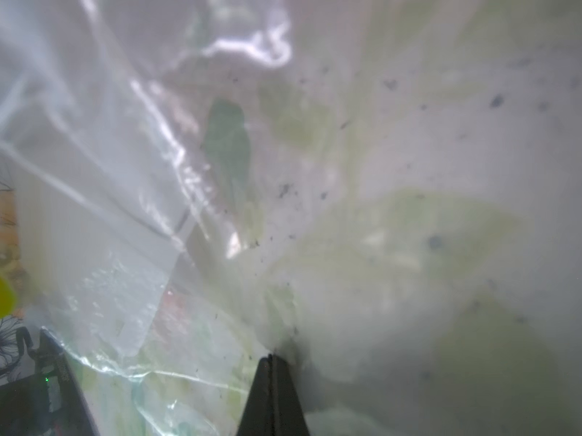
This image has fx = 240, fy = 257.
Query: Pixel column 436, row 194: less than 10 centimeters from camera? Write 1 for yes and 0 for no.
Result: 1
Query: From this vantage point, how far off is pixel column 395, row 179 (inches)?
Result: Maybe 2.8 inches.
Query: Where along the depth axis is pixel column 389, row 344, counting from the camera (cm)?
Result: Pixel column 389, row 344 sits about 7.5 centimeters away.
